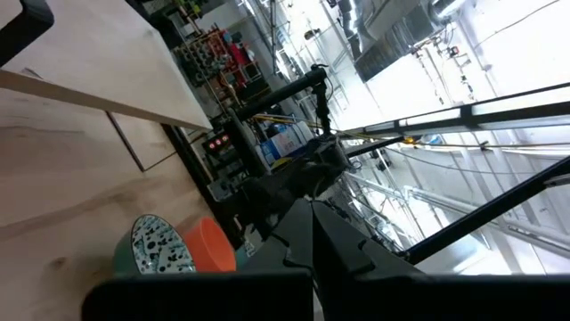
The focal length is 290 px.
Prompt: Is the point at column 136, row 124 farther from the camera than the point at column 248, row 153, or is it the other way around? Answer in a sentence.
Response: Of the point at column 136, row 124 and the point at column 248, row 153, the more distant from the viewpoint is the point at column 248, row 153.

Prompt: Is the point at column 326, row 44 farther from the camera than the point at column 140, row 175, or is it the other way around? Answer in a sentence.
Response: Of the point at column 326, row 44 and the point at column 140, row 175, the more distant from the viewpoint is the point at column 326, row 44.

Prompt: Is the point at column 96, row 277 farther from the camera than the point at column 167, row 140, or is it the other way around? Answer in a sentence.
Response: Of the point at column 96, row 277 and the point at column 167, row 140, the more distant from the viewpoint is the point at column 167, row 140.

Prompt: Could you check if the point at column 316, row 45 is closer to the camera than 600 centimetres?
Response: yes

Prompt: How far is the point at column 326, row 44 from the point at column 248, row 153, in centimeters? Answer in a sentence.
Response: Measured in 3D, the distance from the point at column 326, row 44 to the point at column 248, row 153 is 343.3 centimetres.

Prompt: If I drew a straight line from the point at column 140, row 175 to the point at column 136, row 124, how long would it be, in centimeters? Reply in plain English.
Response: Straight-line distance, the point at column 140, row 175 to the point at column 136, row 124: 17.5 centimetres.

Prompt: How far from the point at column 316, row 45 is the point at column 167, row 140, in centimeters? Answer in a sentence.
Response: As the crow flies, the point at column 167, row 140 to the point at column 316, row 45 is 389.2 centimetres.

